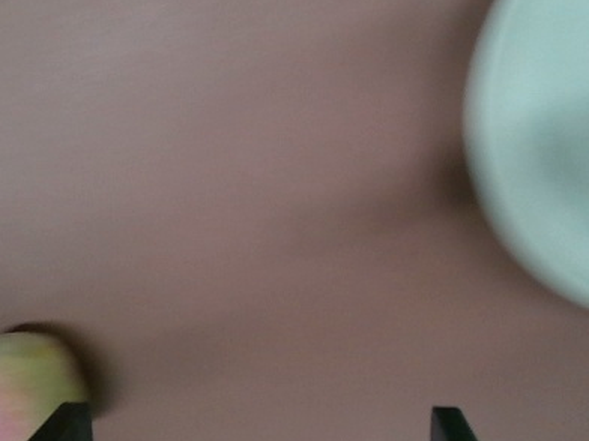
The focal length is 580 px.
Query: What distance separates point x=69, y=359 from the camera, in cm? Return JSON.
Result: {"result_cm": 37.6}
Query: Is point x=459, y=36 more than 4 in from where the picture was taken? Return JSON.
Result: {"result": true}
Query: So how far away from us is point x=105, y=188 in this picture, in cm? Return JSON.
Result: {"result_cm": 33.3}
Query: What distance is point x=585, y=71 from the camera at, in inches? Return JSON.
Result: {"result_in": 10.7}
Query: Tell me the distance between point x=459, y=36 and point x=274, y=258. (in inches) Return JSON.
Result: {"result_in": 6.1}
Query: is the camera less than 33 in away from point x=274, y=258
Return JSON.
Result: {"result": true}
